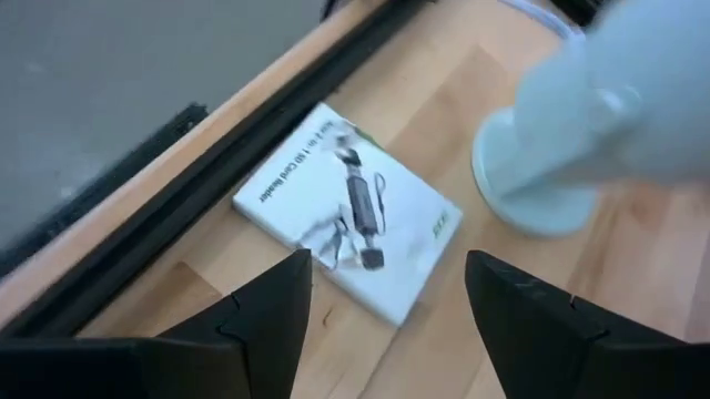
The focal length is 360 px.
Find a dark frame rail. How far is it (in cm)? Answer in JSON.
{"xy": [166, 211], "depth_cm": 18.0}
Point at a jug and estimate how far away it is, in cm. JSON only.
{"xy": [600, 122], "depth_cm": 16.0}
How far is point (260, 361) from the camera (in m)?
0.06
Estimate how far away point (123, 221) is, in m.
0.17
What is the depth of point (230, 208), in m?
0.20
